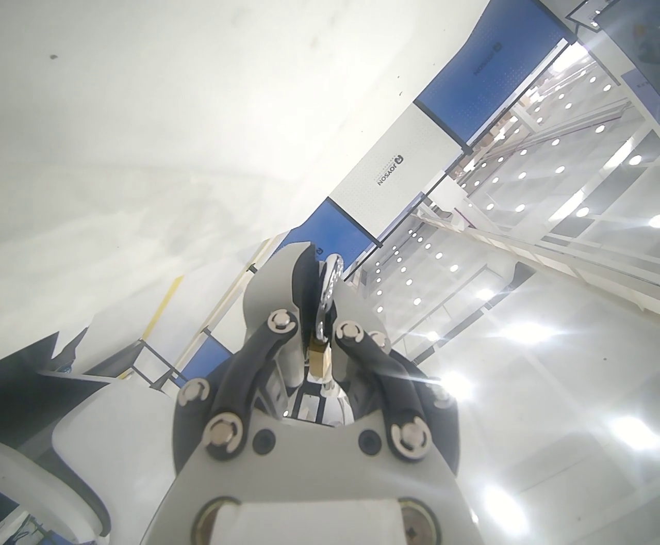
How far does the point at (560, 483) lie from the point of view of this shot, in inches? about 118.9in
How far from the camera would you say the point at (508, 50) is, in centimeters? about 228.5cm
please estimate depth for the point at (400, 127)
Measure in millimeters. about 2721mm
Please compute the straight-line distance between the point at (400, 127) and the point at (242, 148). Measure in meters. about 3.133m
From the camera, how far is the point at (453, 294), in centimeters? about 582.3cm
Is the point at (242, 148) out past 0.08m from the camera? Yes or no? yes
